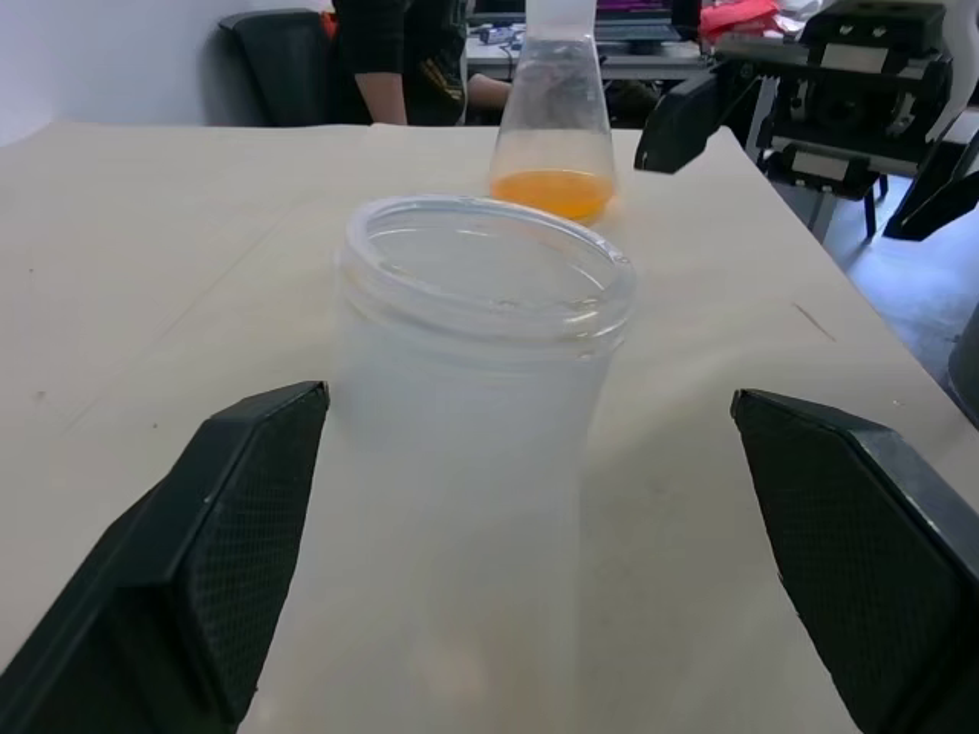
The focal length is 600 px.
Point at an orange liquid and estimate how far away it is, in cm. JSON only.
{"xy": [554, 185], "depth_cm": 38.0}
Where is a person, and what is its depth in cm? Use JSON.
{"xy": [395, 58], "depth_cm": 91.0}
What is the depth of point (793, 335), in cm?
31.0
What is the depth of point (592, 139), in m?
0.383
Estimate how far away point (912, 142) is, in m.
0.209
